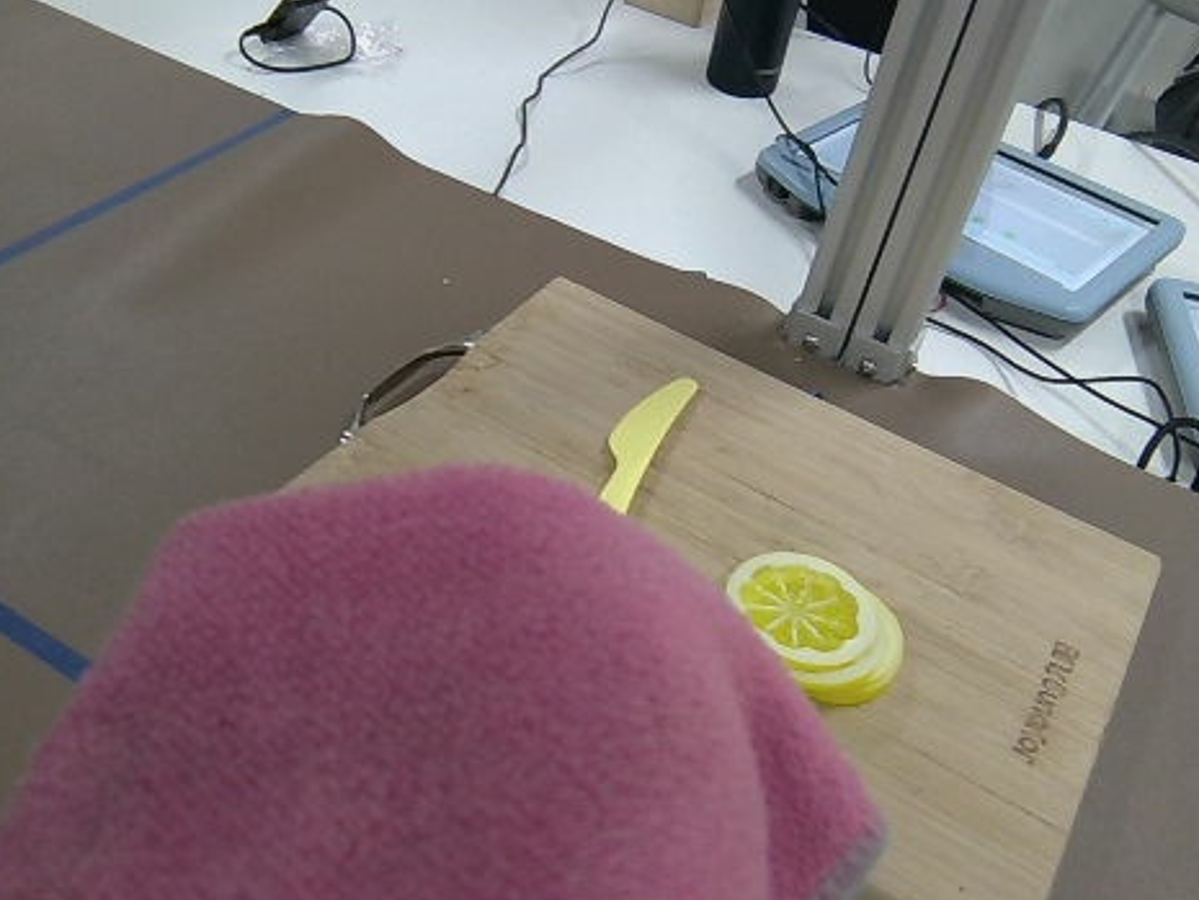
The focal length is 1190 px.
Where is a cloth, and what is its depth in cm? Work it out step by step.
Pixel: (429, 790)
Endpoints: (27, 780), (857, 780)
Span in the image = 857 - 27 = 830 px
Actual span ≈ 9.5 cm
Depth = focal length · actual span / span in the image = 1190 · 9.5 / 830 = 13.6 cm
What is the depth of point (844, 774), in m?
0.143
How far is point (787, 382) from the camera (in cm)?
62.2
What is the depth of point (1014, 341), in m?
0.879
